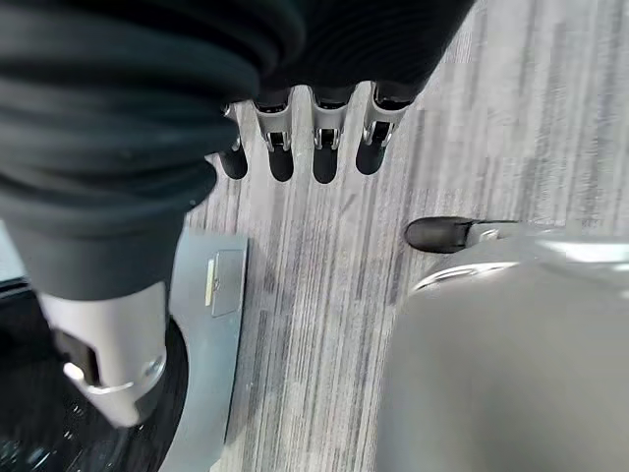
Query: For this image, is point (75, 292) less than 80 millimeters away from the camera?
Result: Yes.
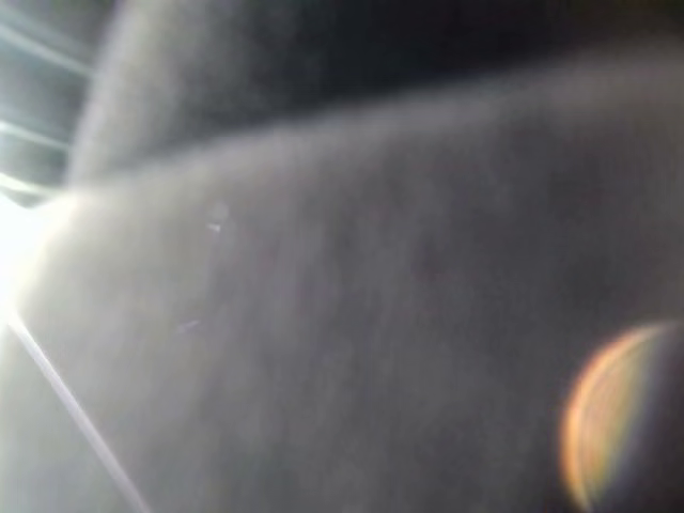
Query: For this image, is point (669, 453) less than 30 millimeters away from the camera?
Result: No.
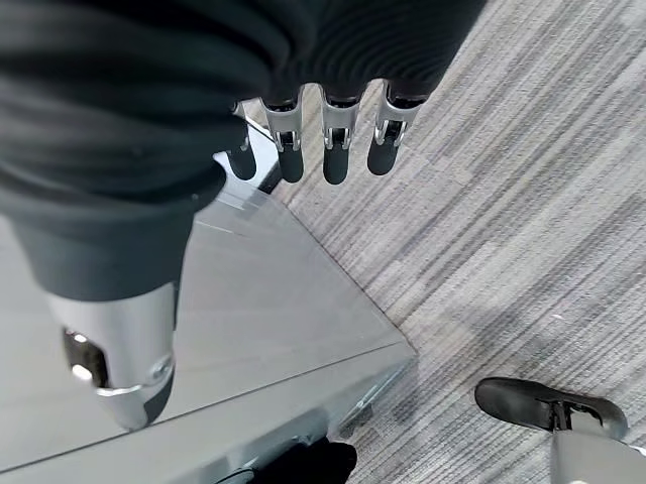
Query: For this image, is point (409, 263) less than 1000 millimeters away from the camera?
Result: Yes.
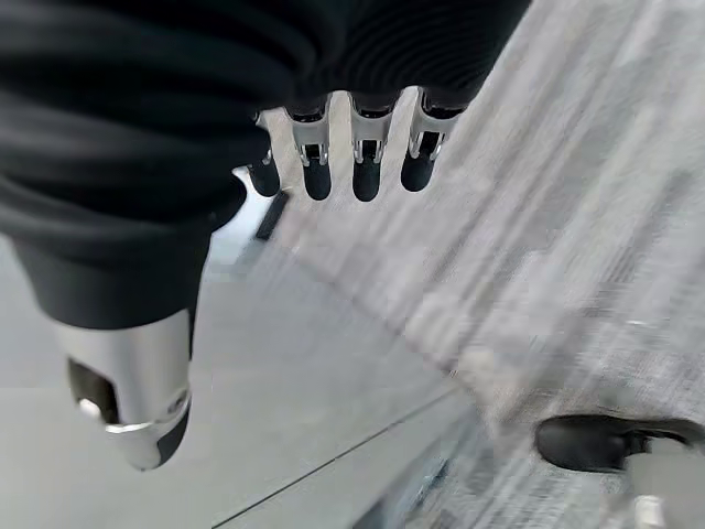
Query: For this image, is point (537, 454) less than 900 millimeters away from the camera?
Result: Yes.
